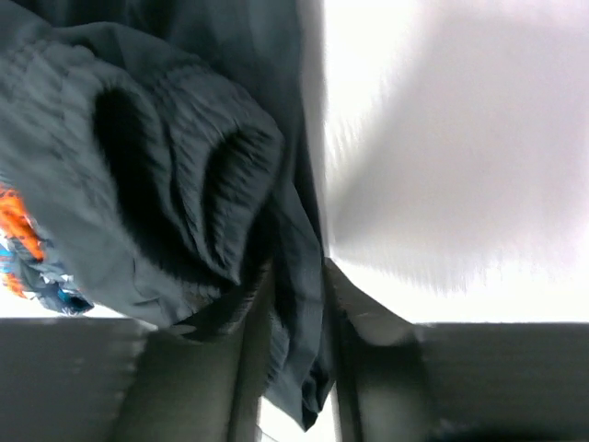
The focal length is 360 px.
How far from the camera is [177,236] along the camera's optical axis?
0.134m

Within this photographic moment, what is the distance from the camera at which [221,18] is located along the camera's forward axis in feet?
0.412

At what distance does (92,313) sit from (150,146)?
17.77 inches

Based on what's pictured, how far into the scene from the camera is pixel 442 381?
0.109 ft

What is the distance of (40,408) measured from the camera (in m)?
0.032

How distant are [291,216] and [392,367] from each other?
0.370 ft

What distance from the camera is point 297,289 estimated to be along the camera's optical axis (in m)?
0.159

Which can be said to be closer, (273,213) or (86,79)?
(86,79)

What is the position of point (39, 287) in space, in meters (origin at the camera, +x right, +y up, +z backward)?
(-0.323, -0.087, -0.459)

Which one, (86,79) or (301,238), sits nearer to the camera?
(86,79)

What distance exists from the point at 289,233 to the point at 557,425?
0.121 metres

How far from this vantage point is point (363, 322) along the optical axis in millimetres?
78

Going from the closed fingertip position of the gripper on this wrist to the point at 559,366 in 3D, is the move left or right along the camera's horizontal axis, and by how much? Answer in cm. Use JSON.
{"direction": "right", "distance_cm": 2.6}

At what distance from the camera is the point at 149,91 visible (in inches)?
4.46

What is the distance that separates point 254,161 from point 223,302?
5.0cm

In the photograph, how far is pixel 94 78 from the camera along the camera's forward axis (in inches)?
4.09

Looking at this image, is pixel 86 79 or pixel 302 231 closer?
pixel 86 79

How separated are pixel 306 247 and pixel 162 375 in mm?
118

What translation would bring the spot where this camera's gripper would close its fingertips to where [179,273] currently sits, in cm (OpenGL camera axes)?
(-4.3, -0.4, 1.1)

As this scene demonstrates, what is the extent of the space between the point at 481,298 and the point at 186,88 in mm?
125

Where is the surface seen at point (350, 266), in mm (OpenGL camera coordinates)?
(24, -21, -164)

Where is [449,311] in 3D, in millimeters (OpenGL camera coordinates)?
(60, -37, -144)

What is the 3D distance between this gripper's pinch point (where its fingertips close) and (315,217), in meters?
0.022

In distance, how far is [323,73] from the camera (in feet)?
0.424
